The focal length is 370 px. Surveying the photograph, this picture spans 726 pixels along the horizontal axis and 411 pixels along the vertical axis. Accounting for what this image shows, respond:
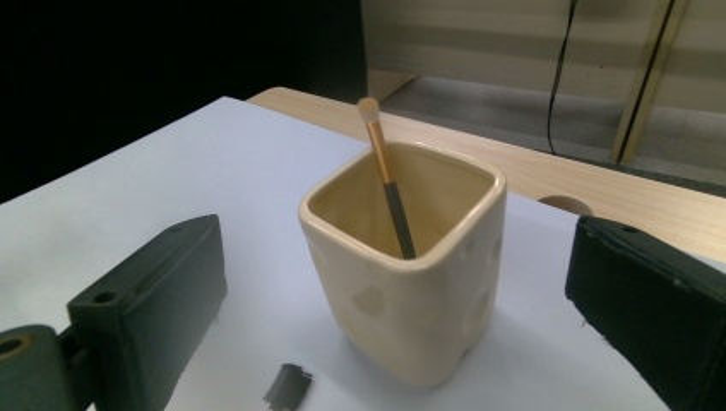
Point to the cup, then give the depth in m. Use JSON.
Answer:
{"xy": [411, 283], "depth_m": 0.149}

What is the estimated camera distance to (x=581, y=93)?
4.217 ft

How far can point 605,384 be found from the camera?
0.660 feet

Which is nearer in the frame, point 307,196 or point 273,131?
point 307,196

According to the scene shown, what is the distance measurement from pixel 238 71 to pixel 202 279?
1.06m

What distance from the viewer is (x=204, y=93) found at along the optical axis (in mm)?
963

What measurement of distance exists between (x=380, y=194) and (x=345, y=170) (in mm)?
38

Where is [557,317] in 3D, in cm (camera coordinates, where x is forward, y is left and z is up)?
(23.5, -12.4, -7.2)

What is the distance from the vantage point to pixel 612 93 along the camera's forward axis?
4.025 ft

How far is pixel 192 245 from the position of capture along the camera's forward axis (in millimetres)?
78

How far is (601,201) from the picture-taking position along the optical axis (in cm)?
33.5

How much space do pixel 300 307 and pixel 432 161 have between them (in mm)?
145

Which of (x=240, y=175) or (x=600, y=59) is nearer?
(x=240, y=175)

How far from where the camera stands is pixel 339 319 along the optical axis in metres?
0.23

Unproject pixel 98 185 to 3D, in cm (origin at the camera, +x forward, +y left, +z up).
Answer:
(46.1, 32.9, 2.3)

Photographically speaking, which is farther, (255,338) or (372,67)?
(372,67)

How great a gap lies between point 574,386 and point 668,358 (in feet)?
0.57

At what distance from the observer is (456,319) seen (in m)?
0.18
